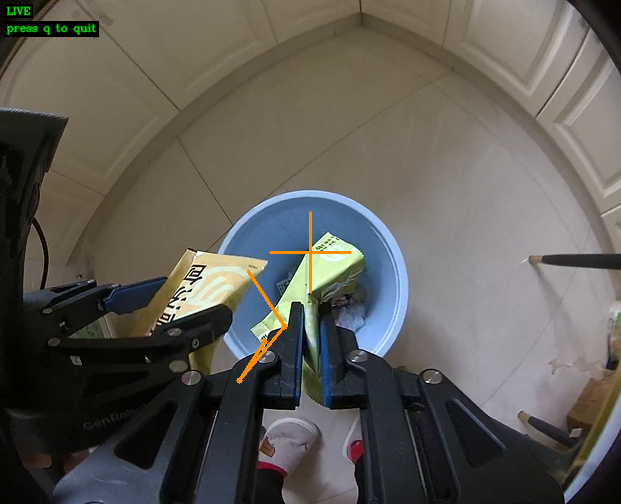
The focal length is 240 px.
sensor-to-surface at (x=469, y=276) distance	368 millimeters.
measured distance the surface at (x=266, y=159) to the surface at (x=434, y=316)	469 millimeters.
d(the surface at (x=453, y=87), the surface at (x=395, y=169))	353 millimeters.
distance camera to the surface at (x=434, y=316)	369 millimeters.
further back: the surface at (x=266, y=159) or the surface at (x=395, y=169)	The surface at (x=266, y=159).
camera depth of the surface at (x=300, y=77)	542 millimeters.
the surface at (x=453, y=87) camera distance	445 millimeters.
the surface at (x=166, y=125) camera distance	618 millimeters.
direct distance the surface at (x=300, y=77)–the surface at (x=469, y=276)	638 millimeters.
